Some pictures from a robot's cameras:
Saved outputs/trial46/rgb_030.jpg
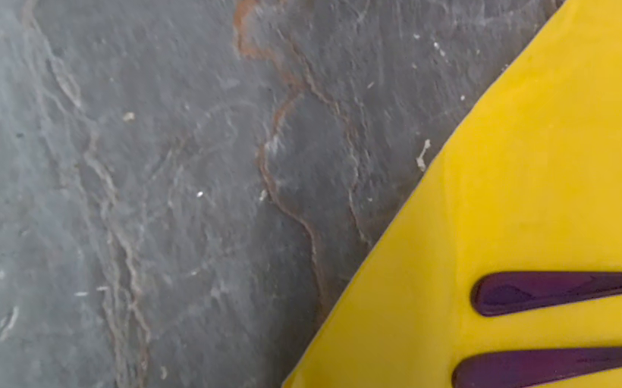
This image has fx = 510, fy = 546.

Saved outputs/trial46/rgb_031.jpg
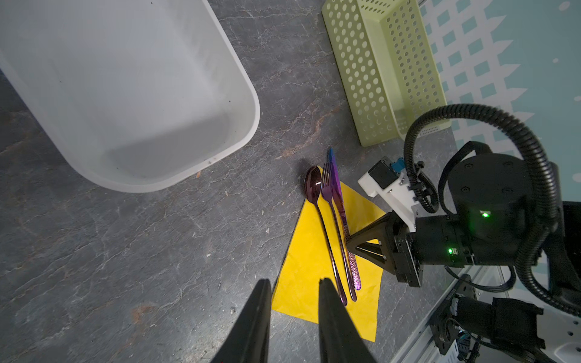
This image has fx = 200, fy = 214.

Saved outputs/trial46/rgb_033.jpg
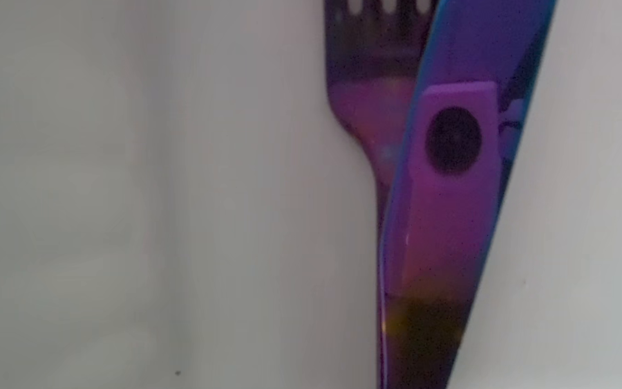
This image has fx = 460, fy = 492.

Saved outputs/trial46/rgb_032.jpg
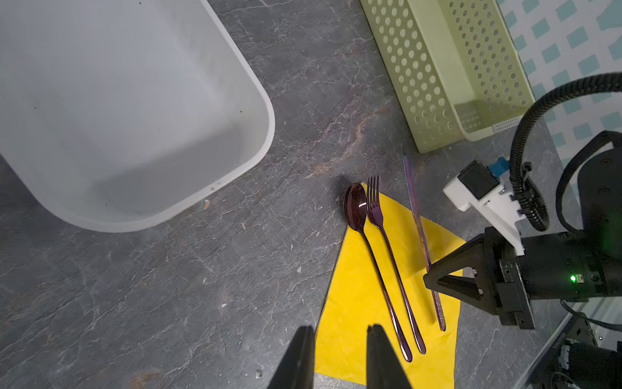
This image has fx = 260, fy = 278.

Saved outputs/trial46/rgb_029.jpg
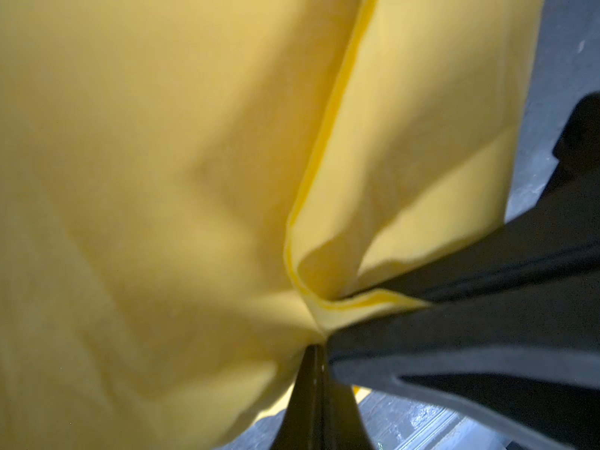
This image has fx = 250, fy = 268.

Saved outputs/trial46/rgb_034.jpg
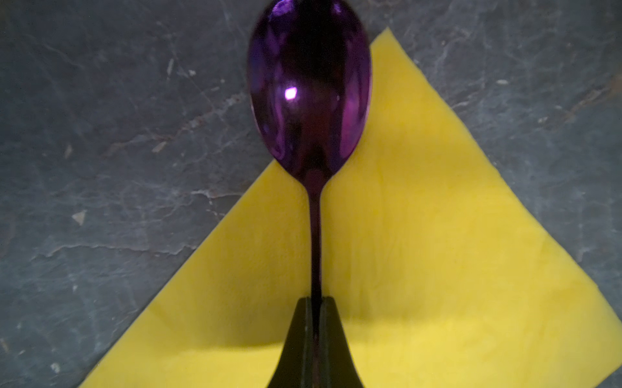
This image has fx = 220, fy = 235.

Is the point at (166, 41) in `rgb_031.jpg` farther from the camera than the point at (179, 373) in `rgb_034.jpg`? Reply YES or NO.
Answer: YES
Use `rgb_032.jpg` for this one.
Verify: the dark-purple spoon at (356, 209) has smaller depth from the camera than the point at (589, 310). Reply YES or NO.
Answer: YES
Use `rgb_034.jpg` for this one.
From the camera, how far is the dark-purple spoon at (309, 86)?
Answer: approx. 7.3 centimeters
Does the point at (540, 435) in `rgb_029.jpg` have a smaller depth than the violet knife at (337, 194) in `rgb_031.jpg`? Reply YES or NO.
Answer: YES
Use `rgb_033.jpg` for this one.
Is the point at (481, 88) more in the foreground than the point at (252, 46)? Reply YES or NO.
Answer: YES
